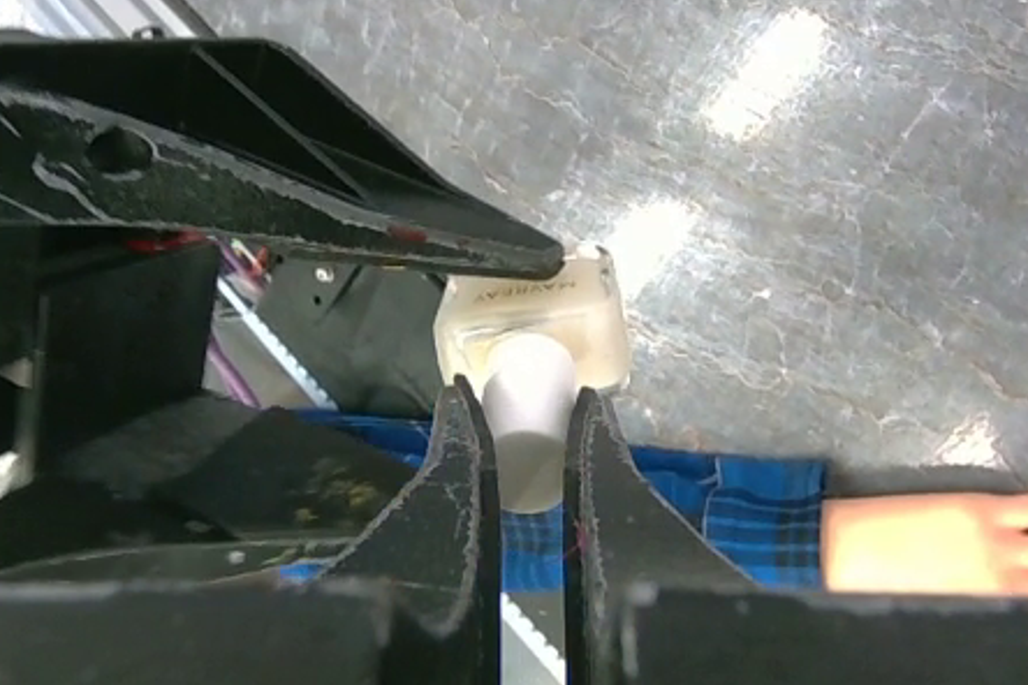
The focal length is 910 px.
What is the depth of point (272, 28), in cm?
59.2
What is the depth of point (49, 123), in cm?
12.9
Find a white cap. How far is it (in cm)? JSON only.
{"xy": [529, 394], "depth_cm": 14.4}
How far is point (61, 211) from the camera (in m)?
0.14
